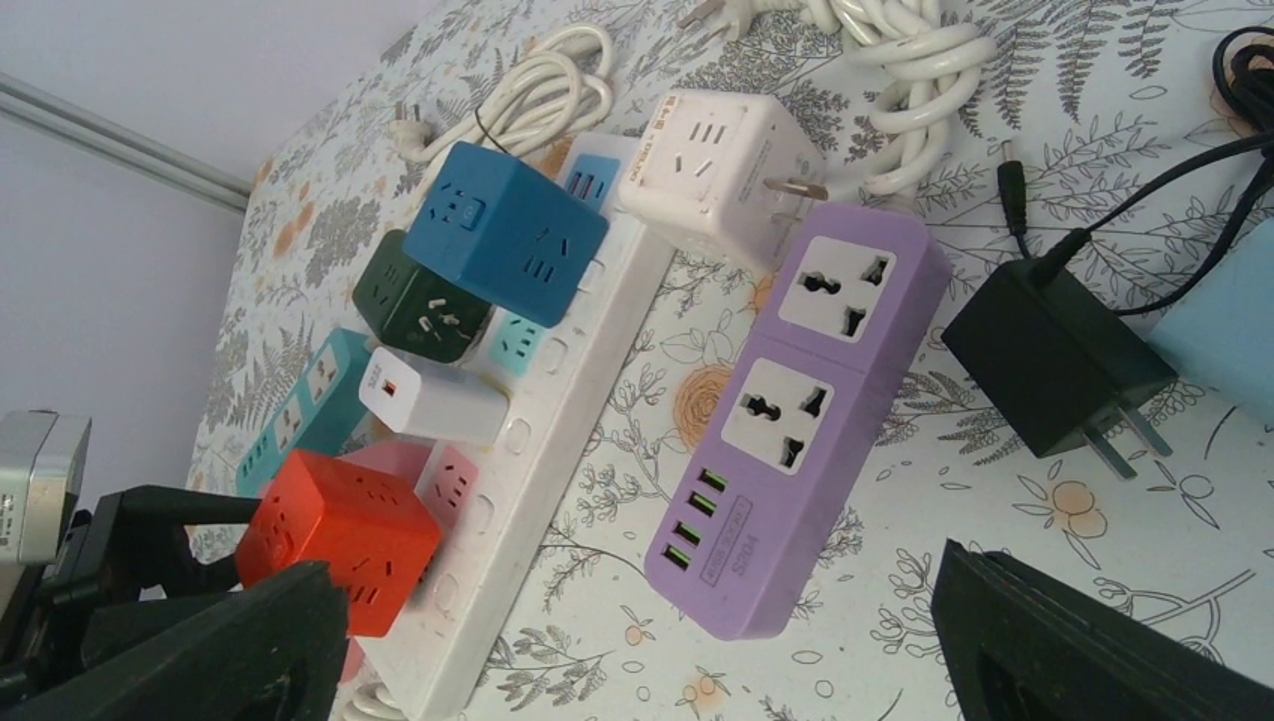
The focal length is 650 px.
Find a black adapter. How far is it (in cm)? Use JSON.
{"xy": [1064, 367], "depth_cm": 17.4}
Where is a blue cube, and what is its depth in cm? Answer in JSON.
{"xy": [507, 236], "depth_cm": 27.2}
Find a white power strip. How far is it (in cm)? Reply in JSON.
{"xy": [427, 660], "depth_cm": 30.5}
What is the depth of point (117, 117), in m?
0.691
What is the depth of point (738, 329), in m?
0.285
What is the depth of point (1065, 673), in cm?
7.1
